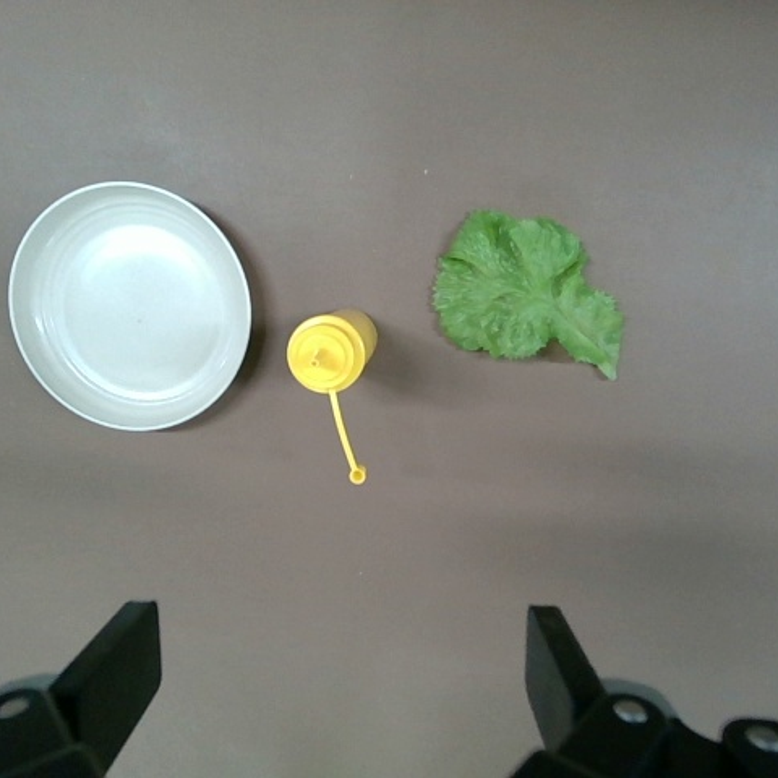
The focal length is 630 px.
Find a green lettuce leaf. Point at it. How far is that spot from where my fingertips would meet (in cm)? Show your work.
Where the fingertips would meet: pixel (348, 620), depth ~ 16.4 cm
Green lettuce leaf: pixel (512, 292), depth ~ 49.5 cm
Forward = object depth - fingertip depth = 49.5 - 16.4 = 33.1 cm
Right of the fingertips ~ 10.8 cm
Down from the fingertips ~ -13.8 cm
Total distance = sqrt(forward**2 + right**2 + down**2) = sqrt(33.1**2 + 10.8**2 + (-13.8)**2) = 37.5 cm
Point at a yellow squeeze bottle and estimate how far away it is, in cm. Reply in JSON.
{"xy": [333, 344], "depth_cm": 36.8}
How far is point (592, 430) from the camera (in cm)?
52.2
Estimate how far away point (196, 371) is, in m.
0.52
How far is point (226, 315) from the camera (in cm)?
51.2
